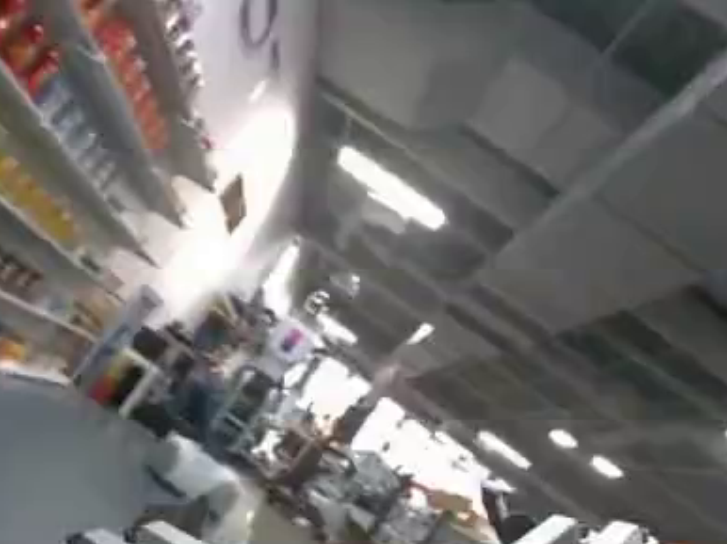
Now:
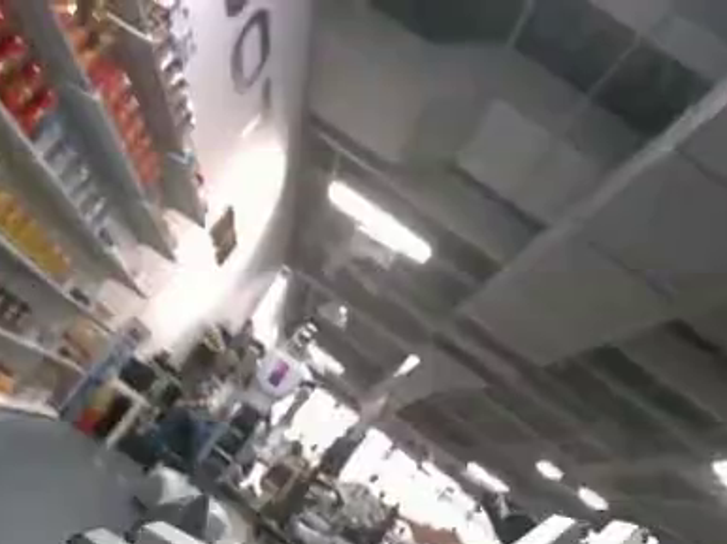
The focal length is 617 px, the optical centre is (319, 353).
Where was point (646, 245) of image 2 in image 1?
[664, 208]
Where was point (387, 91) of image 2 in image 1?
[398, 52]
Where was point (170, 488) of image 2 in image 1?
[183, 456]
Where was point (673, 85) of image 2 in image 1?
[695, 38]
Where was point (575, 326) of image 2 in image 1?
[590, 292]
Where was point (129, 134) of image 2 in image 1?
[136, 97]
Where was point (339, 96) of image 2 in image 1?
[350, 59]
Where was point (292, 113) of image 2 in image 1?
[302, 78]
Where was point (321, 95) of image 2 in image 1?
[332, 58]
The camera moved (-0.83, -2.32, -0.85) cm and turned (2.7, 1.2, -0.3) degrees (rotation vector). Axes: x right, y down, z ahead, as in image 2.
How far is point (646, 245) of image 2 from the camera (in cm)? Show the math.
Same point in image 1: (664, 208)
Lens distortion: small
With the camera's turn undone = (664, 208) rotated by (-2.7, -1.2, 0.3) degrees = (645, 242)
Shift in y = 242 - 245 = -3 px, too small to triangulate
Estimated depth ≈ 354.4 cm
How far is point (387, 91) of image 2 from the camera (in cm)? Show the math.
Same point in image 1: (398, 52)
Lens distortion: small
With the camera's turn undone = (398, 52) rotated by (-2.7, -1.2, 0.3) degrees = (385, 88)
Shift in y = 88 - 91 = -3 px, too small to triangulate
Estimated depth ≈ 447.3 cm
